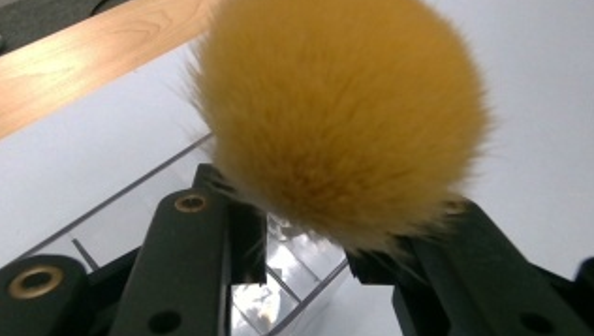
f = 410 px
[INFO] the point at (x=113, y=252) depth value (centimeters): 21.2
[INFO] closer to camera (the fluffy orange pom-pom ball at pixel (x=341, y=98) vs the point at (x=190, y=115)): fluffy orange pom-pom ball at pixel (x=341, y=98)
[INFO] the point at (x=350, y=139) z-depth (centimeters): 7.0
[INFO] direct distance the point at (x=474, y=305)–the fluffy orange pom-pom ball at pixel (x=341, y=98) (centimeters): 3.8
